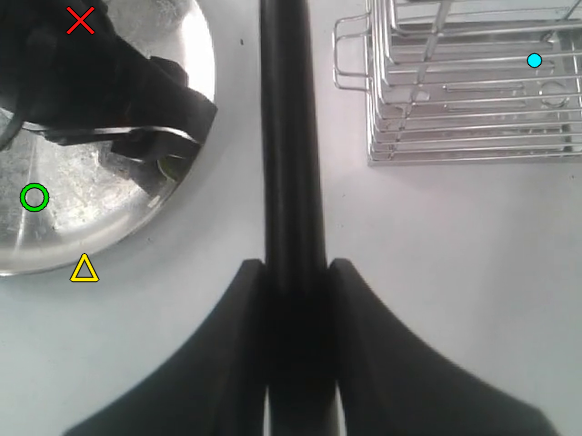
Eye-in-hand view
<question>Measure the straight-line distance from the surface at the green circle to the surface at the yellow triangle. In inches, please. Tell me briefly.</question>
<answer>I'd say 2.6 in.</answer>
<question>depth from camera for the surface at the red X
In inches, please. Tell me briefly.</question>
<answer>That's 8.0 in.</answer>
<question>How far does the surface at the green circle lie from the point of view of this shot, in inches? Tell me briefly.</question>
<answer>Roughly 12.8 in.</answer>
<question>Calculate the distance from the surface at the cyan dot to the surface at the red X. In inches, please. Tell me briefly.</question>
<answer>Looks like 12.2 in.</answer>
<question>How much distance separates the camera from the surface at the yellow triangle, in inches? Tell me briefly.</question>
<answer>The depth is 12.3 in.</answer>
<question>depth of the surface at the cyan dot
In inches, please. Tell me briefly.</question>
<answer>13.3 in, roughly.</answer>
